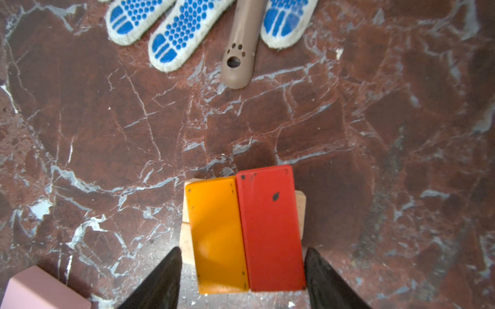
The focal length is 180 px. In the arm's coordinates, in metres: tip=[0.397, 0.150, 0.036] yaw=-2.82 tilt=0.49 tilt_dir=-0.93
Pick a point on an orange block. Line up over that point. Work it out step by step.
Orange block: pixel (214, 232)
Where the gripper would land: (239, 255)
Error right in the picture ≈ -0.014 m
Error up in the picture ≈ 0.012 m
Picture right, in the arm's axes = (cos(yaw), sin(yaw)) = (cos(-2.82), sin(-2.82)) = (-0.949, -0.316)
Picture up, in the arm's axes = (-sin(yaw), cos(yaw)) = (0.316, -0.949)
Move = error right × picture right + error up × picture up = -0.014 × (-0.949, -0.316) + 0.012 × (0.316, -0.949) = (0.017, -0.007) m
Goal = tip + move = (0.397, 0.150) + (0.017, -0.007) = (0.414, 0.143) m
Length of the move = √(0.017² + (-0.007)²) = 0.018 m
Lined up before the move (within 0.02 m)? 0.018 < 0.02, so yes
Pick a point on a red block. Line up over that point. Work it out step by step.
Red block: pixel (267, 227)
Where the gripper would land: (239, 255)
Error right in the picture ≈ 0.015 m
Error up in the picture ≈ 0.016 m
Picture right, in the arm's axes = (cos(yaw), sin(yaw)) = (cos(-2.82), sin(-2.82)) = (-0.949, -0.316)
Picture up, in the arm's axes = (-sin(yaw), cos(yaw)) = (0.316, -0.949)
Move = error right × picture right + error up × picture up = 0.015 × (-0.949, -0.316) + 0.016 × (0.316, -0.949) = (-0.009, -0.020) m
Goal = tip + move = (0.397, 0.150) + (-0.009, -0.020) = (0.388, 0.130) m
Length of the move = √((-0.009)² + (-0.020)²) = 0.022 m
Lined up before the move (within 0.02 m)? 0.022 ≥ 0.02, so no
